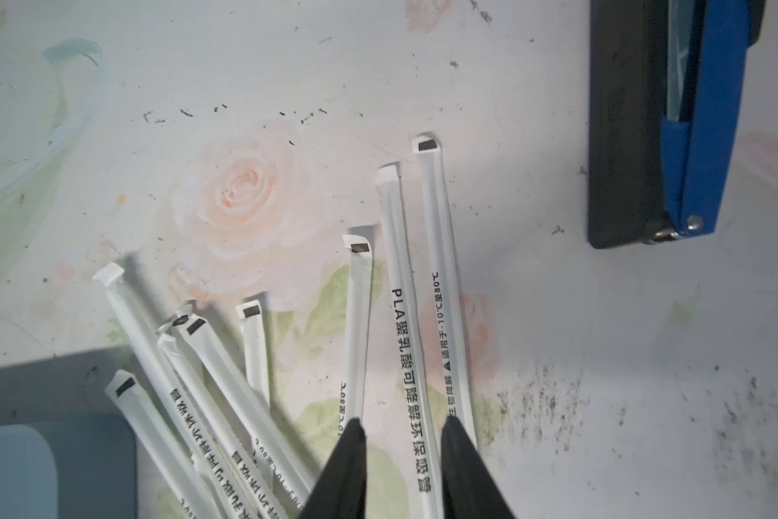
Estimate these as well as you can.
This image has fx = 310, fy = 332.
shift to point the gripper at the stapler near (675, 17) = Right 12.5 centimeters, up 11.3 centimeters.
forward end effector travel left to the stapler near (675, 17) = 10.8 centimeters.
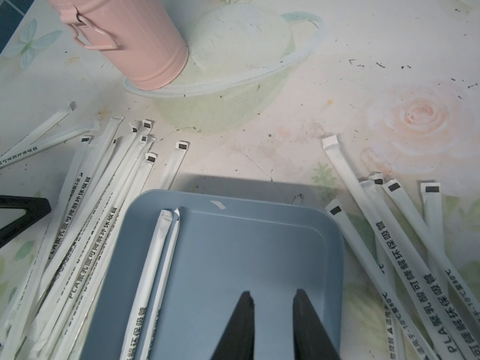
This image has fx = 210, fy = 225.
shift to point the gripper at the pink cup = Left 14.8 centimeters, up 12.9 centimeters.
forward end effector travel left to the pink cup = 18.6 centimeters.
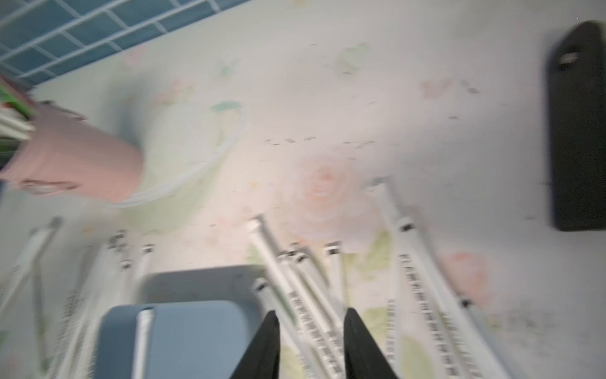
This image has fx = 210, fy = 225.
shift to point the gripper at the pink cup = Left 28.0 centimeters, up 1.2 centimeters.
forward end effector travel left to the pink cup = 18.0 centimeters.
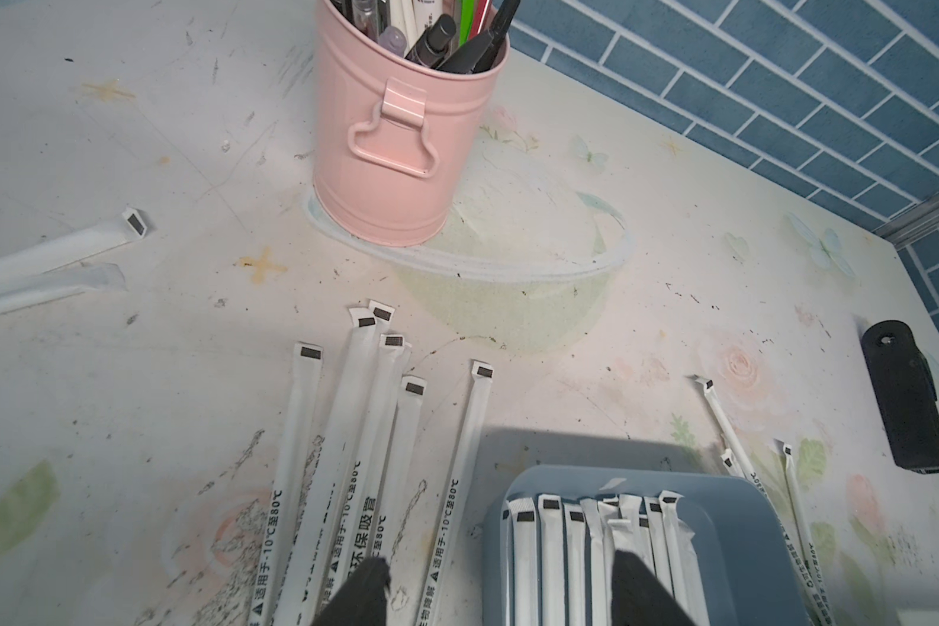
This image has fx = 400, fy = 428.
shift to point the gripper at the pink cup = Left 4.5 centimeters, up 8.9 centimeters.
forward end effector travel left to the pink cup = 14.2 centimeters.
